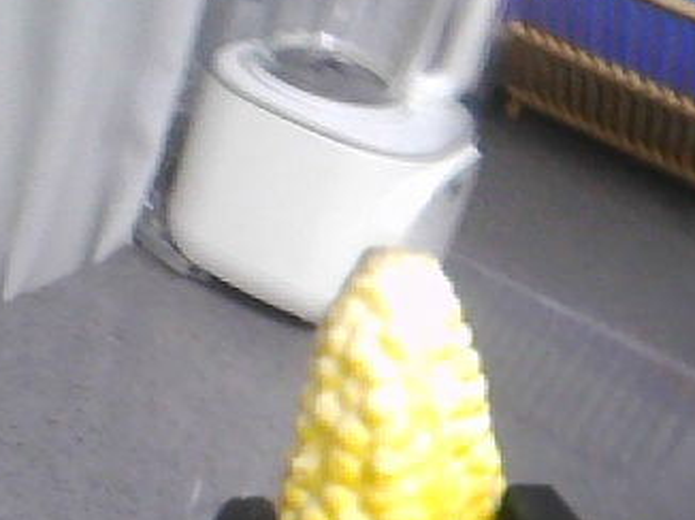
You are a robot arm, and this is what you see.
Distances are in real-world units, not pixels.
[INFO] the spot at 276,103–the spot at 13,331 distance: 23.5 centimetres.
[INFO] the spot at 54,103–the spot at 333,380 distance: 61.2 centimetres.
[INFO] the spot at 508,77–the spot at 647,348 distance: 53.5 centimetres.
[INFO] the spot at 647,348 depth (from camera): 95.1 centimetres.
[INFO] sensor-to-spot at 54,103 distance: 69.2 centimetres.
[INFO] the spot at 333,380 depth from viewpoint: 12.1 centimetres.
